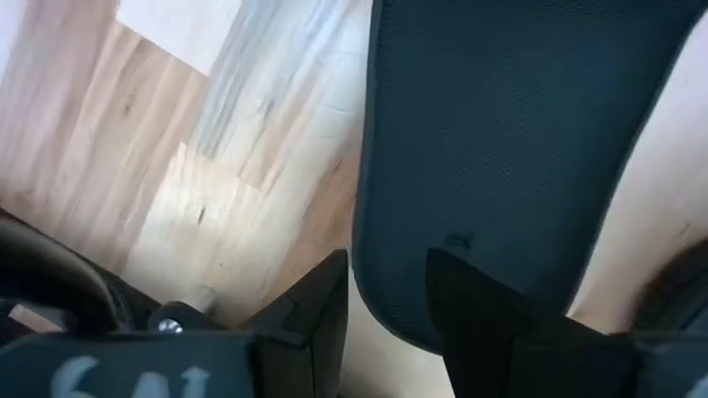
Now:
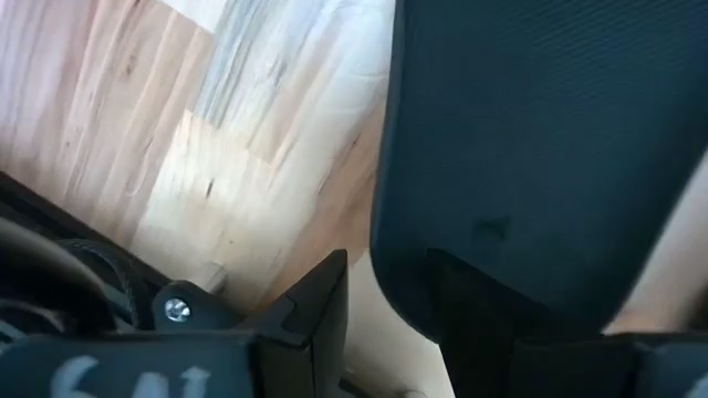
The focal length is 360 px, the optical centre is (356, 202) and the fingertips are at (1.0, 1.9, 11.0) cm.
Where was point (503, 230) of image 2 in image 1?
[469, 243]
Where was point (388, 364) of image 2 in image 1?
[373, 378]
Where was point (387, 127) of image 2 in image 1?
[365, 149]
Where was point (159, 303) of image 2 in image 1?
[153, 324]
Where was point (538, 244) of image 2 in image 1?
[498, 255]
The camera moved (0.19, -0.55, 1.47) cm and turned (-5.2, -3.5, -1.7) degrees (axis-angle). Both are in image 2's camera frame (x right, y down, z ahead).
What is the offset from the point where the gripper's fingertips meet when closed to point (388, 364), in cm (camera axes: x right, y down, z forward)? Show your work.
Same point in image 1: (373, 378)
Lens distortion: small
Corrected for the turn = (373, 378) rotated by (5.2, 3.5, 1.7) degrees = (389, 340)
Parallax in y = 340 − 364 = -24 px
Pixels from centre = 340 − 202 = 138 px
Depth = (focal length × move down − pixels from centre × move ahead) ÷ parallax = (360 × (-0.55) − 138 × 1.47) ÷ (-24) = (-198 − 202.86) ÷ (-24) = -400.86 ÷ (-24) = 16.7 cm
Right of the camera = (x − centre x) × depth ÷ focal length = (388 − 356) × 16.7 ÷ 360 = 1.5 cm
Down from the camera = (y − centre y) × depth ÷ focal length = (364 − 202) × 16.7 ÷ 360 = 7.5 cm
From the fingertips = (right, down, depth) − fingertips = (1.5, 7.5, 16.7) − (1.0, 1.9, 11.0) = (0.5, 5.6, 5.7) cm
Would the fingertips close on that exact spot? no
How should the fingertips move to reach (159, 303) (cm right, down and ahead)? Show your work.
Same point in image 1: (153, 324)
Lens distortion: small
Corrected for the turn = (153, 324) rotated by (5.2, 3.5, 1.7) degrees = (183, 280)
Parallax in x = 183 − 159 = 24 px
Pixels from centre = 183 − 356 = -173 px
Depth = (focal length × move right − pixels from centre × move ahead) ÷ parallax = (360 × 0.19 − (-173) × 1.47) ÷ 24 = (68.4 − (-254.31)) ÷ 24 = 322.71 ÷ 24 = 13.4 cm
Right of the camera = (x − centre x) × depth ÷ focal length = (159 − 356) × 13.4 ÷ 360 = -7.3 cm
Down from the camera = (y − centre y) × depth ÷ focal length = (303 − 202) × 13.4 ÷ 360 = 3.8 cm
From the fingertips = (right, down, depth) − fingertips = (-7.3, 3.8, 13.4) − (1.0, 1.9, 11.0) = (-8.3, 1.9, 2.4) cm
Would the fingertips close on that exact spot? no
